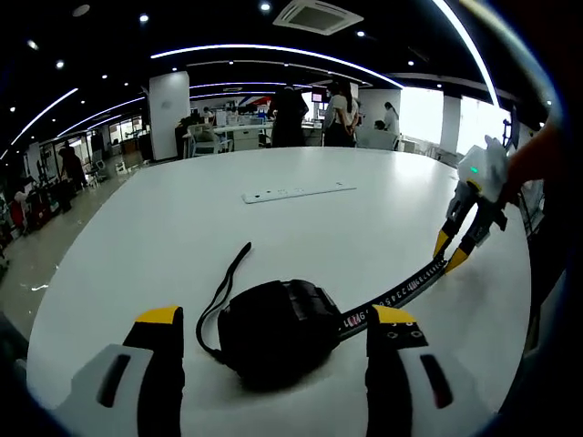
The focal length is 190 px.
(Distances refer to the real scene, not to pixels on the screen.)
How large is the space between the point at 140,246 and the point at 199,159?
0.619 meters

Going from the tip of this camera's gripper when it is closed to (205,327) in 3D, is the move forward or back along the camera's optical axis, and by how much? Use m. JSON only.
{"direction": "forward", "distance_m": 0.043}

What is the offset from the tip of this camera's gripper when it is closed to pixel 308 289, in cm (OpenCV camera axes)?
(1.2, -1.5, 0.0)

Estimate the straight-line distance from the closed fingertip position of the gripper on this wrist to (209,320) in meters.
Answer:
0.101

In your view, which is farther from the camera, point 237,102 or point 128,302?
point 237,102

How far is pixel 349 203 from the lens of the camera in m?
0.401

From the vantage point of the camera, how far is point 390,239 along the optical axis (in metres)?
0.286

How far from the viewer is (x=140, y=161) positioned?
13.537ft

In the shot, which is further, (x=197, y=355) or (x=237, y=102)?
(x=237, y=102)

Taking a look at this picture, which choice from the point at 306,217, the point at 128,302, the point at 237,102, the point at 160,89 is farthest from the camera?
the point at 237,102

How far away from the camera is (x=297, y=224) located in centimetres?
32.4

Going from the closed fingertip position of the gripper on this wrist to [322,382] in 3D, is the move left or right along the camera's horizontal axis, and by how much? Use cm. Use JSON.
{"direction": "right", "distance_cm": 2.9}

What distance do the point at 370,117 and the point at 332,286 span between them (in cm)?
729.7

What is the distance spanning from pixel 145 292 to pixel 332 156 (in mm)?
865

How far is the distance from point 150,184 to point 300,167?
51.1cm

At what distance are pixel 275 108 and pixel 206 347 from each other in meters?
3.140

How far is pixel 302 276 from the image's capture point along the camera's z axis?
22.4 cm

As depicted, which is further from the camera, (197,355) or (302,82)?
(302,82)

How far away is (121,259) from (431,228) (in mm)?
579

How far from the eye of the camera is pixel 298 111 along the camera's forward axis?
103.34 inches

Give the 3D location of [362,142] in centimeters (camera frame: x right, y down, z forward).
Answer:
(66.6, -67.0, 143.6)

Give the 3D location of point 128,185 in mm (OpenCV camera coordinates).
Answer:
(-578, -136, 540)

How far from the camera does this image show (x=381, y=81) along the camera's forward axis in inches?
178.67

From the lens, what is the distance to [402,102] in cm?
444.1

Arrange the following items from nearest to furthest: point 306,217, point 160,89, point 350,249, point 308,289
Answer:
point 308,289 → point 350,249 → point 306,217 → point 160,89

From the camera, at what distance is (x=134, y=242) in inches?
10.34

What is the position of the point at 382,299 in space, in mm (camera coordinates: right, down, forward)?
(105, 84, 174)
